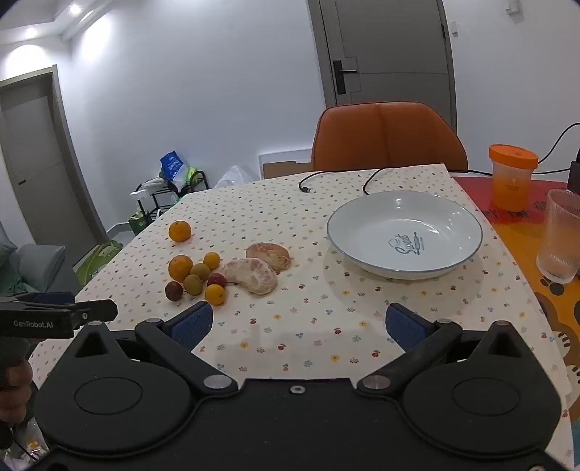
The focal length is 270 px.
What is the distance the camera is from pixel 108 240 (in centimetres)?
236.3

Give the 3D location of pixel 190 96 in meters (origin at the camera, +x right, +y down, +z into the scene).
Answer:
(-0.797, -1.063, 1.686)

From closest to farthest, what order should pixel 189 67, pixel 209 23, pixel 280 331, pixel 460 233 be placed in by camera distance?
1. pixel 280 331
2. pixel 460 233
3. pixel 209 23
4. pixel 189 67

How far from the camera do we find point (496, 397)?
0.040 meters

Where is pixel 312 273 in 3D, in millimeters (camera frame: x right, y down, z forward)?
(18, 42, 334)

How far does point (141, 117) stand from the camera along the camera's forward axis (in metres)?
1.814

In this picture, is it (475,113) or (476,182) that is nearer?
(476,182)

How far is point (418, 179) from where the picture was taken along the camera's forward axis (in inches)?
21.29

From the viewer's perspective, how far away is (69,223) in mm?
1983

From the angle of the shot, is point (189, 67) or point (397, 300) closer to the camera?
point (397, 300)

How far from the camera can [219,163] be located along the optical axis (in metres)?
1.943

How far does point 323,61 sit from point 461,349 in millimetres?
1811

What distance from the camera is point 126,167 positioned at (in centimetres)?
208.6

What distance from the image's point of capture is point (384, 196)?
1.345 ft

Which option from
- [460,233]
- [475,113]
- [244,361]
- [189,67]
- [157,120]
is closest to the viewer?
[244,361]

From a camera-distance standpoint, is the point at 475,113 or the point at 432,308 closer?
the point at 432,308

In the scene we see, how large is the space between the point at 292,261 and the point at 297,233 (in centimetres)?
7.3

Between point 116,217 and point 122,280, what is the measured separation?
262.9 cm

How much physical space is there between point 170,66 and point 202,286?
2.022 m

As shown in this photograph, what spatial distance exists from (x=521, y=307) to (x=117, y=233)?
3.176 metres

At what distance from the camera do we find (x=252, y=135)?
179.8cm

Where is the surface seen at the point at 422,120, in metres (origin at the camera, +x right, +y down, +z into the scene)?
(0.373, -0.358, 0.694)

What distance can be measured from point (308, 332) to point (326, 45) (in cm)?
174.6
